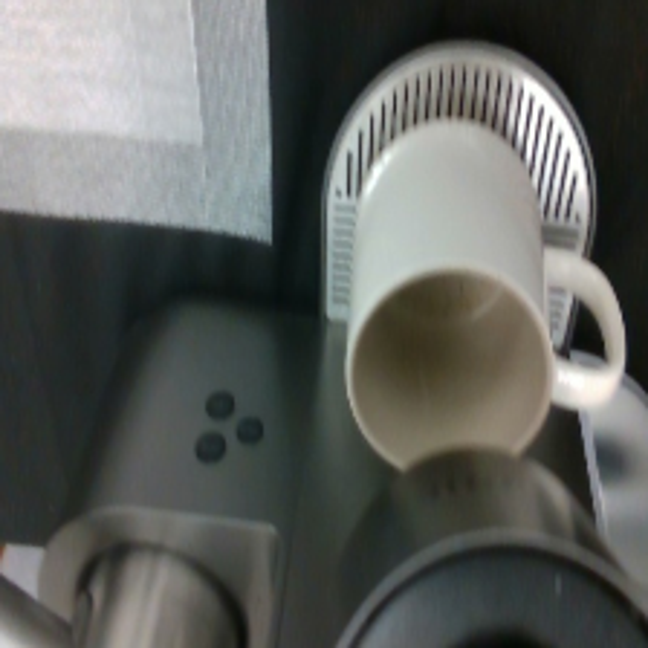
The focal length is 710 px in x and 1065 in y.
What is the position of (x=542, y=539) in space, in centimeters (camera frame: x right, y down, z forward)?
(5.2, 3.6, 17.9)

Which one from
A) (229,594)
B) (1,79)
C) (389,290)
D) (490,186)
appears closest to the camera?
(389,290)

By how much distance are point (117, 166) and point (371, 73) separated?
16.3cm

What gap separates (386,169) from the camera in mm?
369

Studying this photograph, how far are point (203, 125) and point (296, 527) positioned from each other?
0.555 feet

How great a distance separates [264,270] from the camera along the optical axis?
452 mm

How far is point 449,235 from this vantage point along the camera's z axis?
1.030 feet

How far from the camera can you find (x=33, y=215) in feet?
1.506

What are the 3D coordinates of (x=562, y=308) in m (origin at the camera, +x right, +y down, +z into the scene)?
(0.133, -0.006, 0.415)

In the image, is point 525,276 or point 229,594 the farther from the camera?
point 229,594

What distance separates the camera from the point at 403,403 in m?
0.378

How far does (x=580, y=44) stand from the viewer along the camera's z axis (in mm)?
370

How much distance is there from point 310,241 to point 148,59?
11.7 cm

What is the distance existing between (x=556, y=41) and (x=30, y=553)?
0.502 metres

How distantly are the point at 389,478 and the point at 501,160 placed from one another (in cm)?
12.2

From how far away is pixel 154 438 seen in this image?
385 millimetres

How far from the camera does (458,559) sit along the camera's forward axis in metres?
0.182

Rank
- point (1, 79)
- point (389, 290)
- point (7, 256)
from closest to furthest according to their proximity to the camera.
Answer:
point (389, 290), point (1, 79), point (7, 256)

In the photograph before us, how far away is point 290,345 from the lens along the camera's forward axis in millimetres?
429

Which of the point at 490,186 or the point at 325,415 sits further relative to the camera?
the point at 325,415

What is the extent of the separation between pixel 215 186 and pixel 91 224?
87mm

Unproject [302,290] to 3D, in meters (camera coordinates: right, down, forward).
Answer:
(-0.021, -0.014, 0.451)

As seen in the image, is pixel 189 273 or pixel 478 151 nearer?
pixel 478 151
